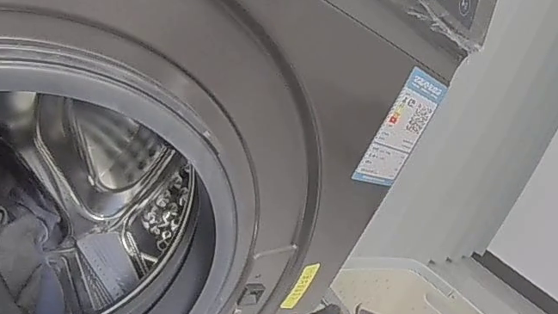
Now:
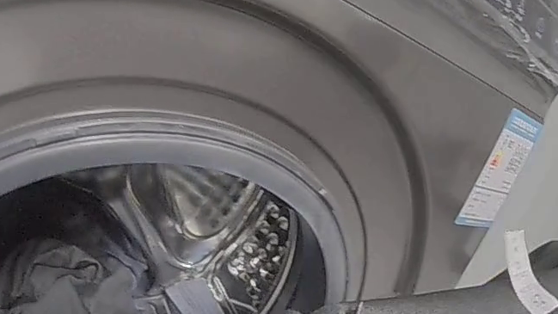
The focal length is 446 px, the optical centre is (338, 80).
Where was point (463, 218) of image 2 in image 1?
[361, 173]
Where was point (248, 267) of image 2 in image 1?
[159, 221]
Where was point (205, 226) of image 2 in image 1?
[119, 180]
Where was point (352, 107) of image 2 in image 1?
[240, 50]
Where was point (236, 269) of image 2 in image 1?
[149, 224]
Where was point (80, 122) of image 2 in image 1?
out of view
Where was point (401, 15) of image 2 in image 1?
out of view
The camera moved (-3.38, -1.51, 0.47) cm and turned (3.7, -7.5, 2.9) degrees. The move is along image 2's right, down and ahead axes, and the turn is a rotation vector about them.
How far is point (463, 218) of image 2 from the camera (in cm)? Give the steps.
Match in image 1: (361, 173)
Lens distortion: too large to triangulate
Estimated depth ≈ 36.9 cm
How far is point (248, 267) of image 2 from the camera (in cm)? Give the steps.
Match in image 1: (159, 221)
Lens distortion: too large to triangulate
Estimated depth ≈ 58.9 cm
